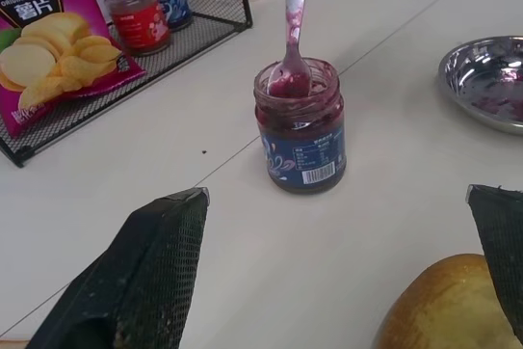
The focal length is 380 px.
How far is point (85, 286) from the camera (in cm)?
6.1
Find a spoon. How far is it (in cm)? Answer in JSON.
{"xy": [290, 81], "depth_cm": 23.7}
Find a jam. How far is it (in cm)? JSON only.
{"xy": [302, 129], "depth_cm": 23.8}
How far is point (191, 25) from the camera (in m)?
0.514
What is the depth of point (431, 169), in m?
0.281
